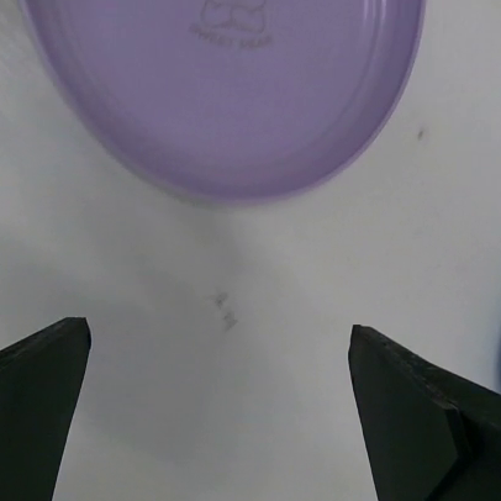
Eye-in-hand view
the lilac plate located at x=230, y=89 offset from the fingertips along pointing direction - 144 mm
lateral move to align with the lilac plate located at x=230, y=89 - right by 3 mm
